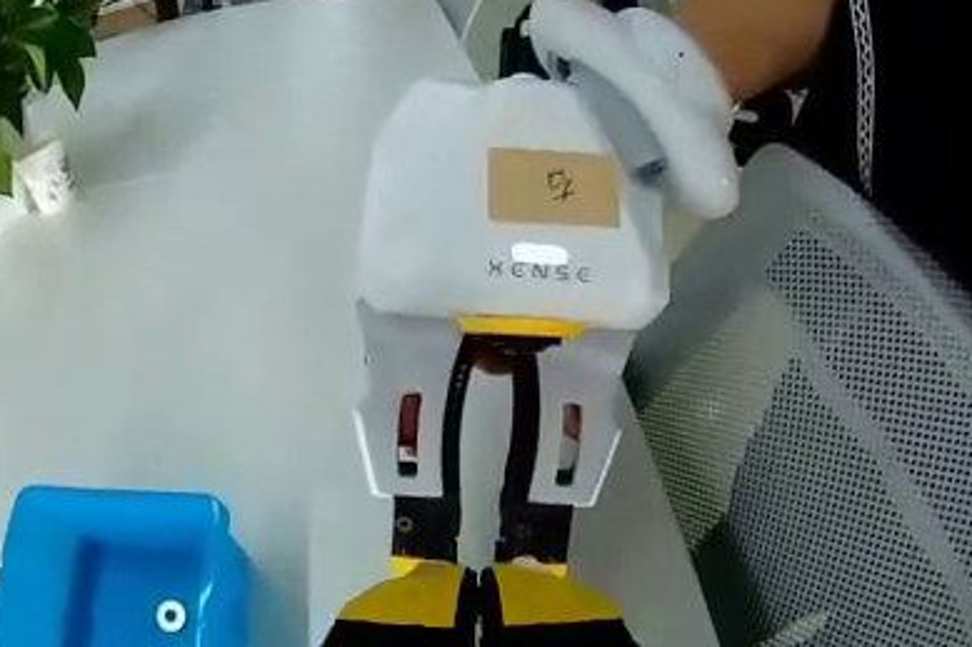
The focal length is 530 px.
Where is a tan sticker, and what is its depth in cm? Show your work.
Location: (533, 188)
Edge pixels: (490, 184), (617, 190)
Span in the image = sqrt((617 - 490)**2 + (190 - 184)**2) = 127 px
Actual span ~ 2.4 cm
Depth = focal length * actual span / span in the image = 530 * 2.4 / 127 = 10.0 cm
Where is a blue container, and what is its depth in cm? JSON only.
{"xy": [118, 625], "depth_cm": 18.1}
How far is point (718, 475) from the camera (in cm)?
26.7
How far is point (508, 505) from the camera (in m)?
0.164
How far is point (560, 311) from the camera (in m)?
0.098
